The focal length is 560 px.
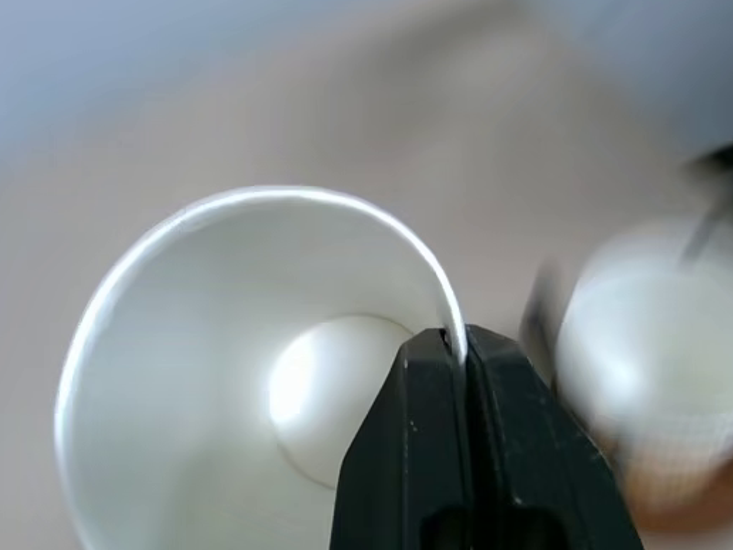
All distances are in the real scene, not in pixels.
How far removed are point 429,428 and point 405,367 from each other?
0.038 feet

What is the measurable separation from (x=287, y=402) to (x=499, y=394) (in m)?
0.089

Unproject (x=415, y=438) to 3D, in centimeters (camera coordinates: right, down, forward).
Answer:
(0.6, 1.9, 6.4)

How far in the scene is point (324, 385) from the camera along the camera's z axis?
14.5 centimetres

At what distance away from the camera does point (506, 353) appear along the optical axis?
0.077 metres

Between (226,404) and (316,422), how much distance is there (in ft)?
0.076

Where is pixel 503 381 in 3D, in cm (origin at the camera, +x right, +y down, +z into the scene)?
(1.8, 1.4, 7.1)

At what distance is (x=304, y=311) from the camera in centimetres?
14.3

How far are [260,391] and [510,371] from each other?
8.9 centimetres

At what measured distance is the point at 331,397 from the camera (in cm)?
14.4

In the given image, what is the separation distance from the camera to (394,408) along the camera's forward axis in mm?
69

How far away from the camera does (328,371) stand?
14.5cm

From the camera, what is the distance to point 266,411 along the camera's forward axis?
0.482ft

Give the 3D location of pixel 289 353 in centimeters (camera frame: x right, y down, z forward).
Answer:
(-2.0, 2.1, 14.9)

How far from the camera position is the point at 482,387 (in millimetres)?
72

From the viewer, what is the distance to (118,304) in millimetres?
100
